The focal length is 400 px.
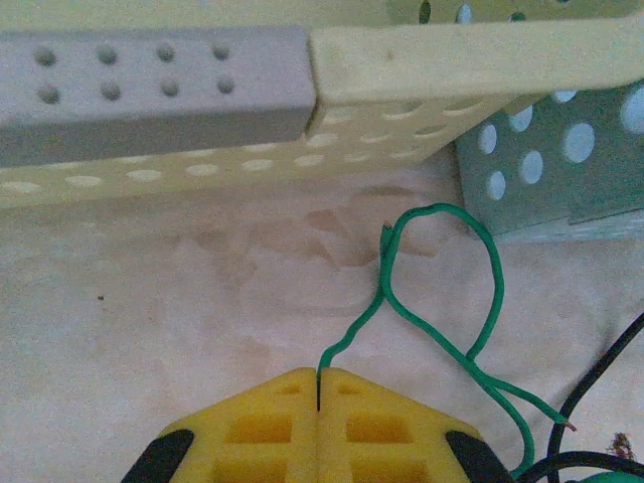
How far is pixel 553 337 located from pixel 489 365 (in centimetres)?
2.8

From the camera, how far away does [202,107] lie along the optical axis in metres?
0.047

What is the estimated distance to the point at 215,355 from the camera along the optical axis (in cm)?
11.9

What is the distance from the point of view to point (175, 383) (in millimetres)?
116

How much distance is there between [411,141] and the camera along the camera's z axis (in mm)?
109

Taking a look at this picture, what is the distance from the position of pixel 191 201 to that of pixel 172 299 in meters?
0.031

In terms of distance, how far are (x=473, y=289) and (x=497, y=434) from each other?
49 millimetres

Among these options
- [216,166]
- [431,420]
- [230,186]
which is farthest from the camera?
[230,186]

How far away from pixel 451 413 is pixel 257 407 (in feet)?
0.275

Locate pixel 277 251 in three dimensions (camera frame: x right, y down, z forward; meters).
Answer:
(-0.012, 0.002, 0.128)

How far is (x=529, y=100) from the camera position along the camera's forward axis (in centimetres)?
8.8

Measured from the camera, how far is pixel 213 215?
126 mm

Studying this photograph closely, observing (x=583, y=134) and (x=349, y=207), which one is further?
(x=349, y=207)

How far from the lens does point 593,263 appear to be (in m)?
0.149

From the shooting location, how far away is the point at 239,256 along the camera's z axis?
125mm

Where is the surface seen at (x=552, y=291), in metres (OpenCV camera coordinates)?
(0.087, 0.017, 0.144)

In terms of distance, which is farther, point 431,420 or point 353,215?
point 353,215

